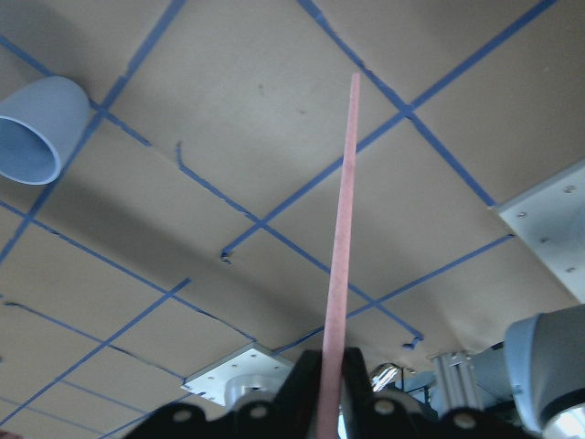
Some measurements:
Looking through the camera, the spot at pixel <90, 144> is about 51.1 centimeters away.
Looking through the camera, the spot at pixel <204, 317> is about 75.4 centimeters away.
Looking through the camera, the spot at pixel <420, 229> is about 58.0 centimeters away.
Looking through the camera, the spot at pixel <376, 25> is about 40.2 centimeters away.
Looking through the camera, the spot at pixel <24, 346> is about 86.0 centimeters away.
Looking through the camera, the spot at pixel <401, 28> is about 40.3 centimeters away.
